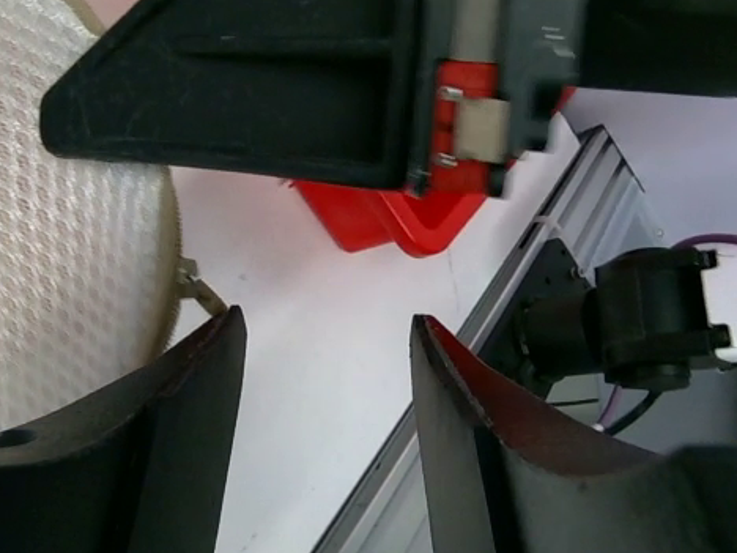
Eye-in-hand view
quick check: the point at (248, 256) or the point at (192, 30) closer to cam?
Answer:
The point at (192, 30)
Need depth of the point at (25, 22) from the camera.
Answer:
121 millimeters
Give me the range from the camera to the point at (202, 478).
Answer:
111 millimeters
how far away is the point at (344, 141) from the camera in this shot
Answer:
119 millimeters
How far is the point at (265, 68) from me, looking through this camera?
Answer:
118 millimeters
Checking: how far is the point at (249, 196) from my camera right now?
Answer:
360 millimeters
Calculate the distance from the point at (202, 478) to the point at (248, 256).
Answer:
249 millimeters
